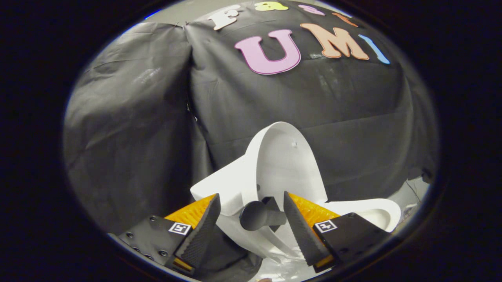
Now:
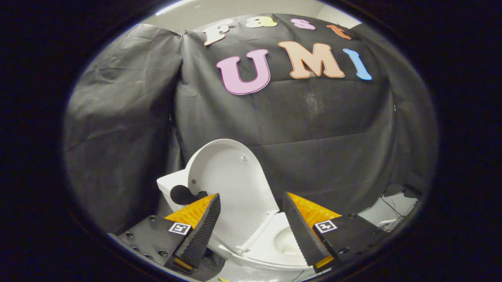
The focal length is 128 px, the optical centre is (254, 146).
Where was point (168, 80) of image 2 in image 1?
[179, 66]
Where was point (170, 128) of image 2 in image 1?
[191, 118]
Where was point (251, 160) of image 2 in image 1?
[301, 146]
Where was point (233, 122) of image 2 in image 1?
[266, 105]
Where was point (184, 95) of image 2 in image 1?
[201, 81]
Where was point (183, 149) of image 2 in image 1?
[209, 141]
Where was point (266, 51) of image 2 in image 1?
[289, 31]
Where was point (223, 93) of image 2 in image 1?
[249, 75]
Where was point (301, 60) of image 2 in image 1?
[328, 41]
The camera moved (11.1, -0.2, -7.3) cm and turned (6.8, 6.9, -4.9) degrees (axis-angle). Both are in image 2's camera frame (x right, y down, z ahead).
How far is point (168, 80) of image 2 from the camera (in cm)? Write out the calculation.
In image 1: (179, 66)
Lens distortion: too large to triangulate
Depth by eye ~ 52.4 cm
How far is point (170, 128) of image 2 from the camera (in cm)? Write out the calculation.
In image 1: (191, 118)
Lens distortion: too large to triangulate
Depth by eye ~ 61.3 cm
